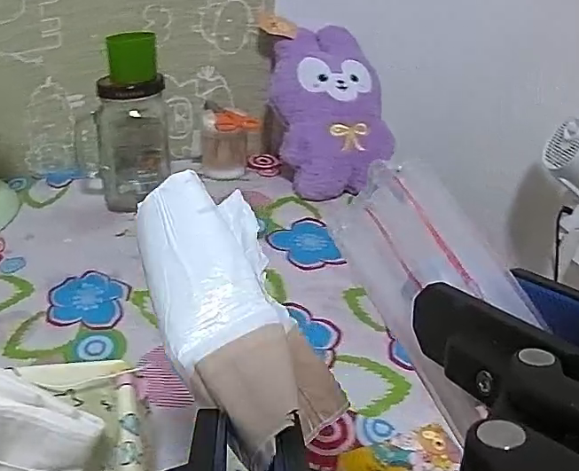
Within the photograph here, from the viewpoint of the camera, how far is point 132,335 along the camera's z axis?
404 mm

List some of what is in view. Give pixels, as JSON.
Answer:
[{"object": "glass jar", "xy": [134, 149]}]

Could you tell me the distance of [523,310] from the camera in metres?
0.13

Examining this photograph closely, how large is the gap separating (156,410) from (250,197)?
1.045 feet

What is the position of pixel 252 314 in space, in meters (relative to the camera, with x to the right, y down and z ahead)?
(-0.009, 0.019, 0.129)

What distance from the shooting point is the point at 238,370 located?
0.387 ft

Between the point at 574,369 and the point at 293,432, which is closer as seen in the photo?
the point at 574,369

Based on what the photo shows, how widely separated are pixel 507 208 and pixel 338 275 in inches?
21.70

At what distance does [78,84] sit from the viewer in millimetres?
626

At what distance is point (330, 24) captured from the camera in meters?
0.68

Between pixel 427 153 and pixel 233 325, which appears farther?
pixel 427 153

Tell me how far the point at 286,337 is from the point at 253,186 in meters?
0.52

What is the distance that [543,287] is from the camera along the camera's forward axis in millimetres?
128

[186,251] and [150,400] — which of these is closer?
[186,251]

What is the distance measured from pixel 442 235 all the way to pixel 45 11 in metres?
0.60

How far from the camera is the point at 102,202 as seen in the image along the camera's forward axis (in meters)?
0.59

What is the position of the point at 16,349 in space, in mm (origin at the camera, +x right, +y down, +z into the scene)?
(-211, 86, 379)

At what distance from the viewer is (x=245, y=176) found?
0.67m
